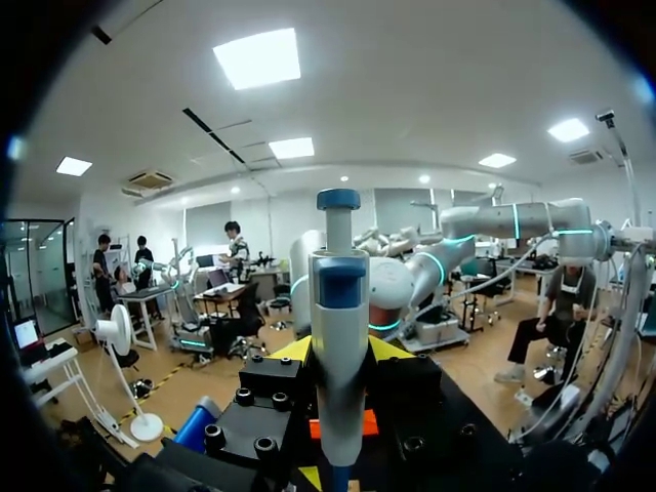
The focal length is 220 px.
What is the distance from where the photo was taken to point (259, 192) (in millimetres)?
4669

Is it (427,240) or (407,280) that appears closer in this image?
(407,280)

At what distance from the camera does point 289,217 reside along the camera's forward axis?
16.894ft

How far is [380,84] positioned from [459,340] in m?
2.731

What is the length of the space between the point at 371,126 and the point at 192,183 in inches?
135.63

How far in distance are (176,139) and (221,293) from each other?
1.960 meters

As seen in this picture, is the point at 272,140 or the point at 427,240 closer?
the point at 427,240

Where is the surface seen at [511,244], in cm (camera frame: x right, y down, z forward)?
(419.3, -29.0, 402.3)

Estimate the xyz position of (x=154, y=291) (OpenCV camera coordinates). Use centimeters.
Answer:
(-258.0, 49.3, 221.8)

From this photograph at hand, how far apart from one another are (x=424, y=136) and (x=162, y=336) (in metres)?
4.944

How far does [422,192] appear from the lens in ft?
17.581

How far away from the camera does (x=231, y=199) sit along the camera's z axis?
4.905 meters

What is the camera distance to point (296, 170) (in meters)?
3.599

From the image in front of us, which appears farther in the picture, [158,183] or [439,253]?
[158,183]

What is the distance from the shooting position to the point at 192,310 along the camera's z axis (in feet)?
7.579

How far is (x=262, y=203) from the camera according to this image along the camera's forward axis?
512.6 cm

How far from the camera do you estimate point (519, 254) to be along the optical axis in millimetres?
4106
